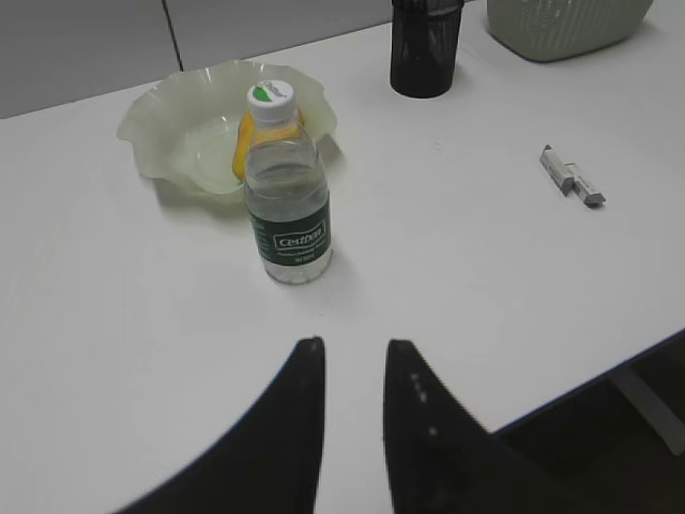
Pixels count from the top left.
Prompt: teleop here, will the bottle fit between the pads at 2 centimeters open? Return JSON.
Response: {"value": false}

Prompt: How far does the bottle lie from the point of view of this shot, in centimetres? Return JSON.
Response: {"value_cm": 37.0}

